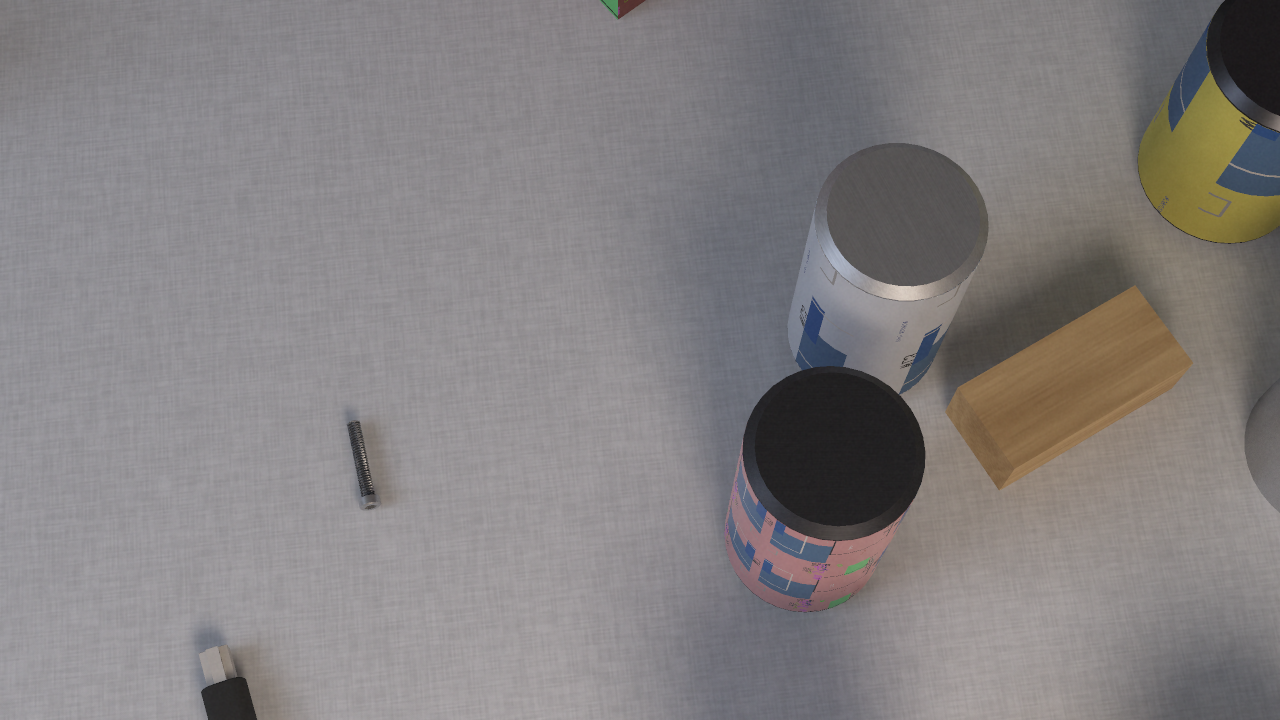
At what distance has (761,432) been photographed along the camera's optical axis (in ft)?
2.104

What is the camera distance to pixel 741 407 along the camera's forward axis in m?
0.774

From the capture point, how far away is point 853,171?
679mm

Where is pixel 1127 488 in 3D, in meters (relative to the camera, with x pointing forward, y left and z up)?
(0.763, -0.209, -0.055)

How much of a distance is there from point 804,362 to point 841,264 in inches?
4.14

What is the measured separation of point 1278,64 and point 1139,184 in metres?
0.113

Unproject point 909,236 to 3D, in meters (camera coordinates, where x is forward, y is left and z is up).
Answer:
(0.670, -0.101, 0.046)

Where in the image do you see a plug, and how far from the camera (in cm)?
(224, 687), 71.4 cm

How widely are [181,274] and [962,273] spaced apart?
0.348 metres

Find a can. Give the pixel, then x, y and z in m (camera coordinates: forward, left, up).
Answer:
[886, 263], at (0.666, -0.092, 0.036)

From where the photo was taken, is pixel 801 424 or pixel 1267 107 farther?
pixel 1267 107

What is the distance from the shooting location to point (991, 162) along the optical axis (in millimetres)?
818

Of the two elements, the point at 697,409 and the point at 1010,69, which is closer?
the point at 697,409

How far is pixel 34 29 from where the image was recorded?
836mm

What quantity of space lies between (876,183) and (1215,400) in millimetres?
208

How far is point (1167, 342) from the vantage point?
2.473 feet

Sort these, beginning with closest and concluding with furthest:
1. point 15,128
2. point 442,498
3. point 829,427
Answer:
point 829,427 < point 442,498 < point 15,128

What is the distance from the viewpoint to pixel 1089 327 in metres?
0.756

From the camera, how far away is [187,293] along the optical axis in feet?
2.590
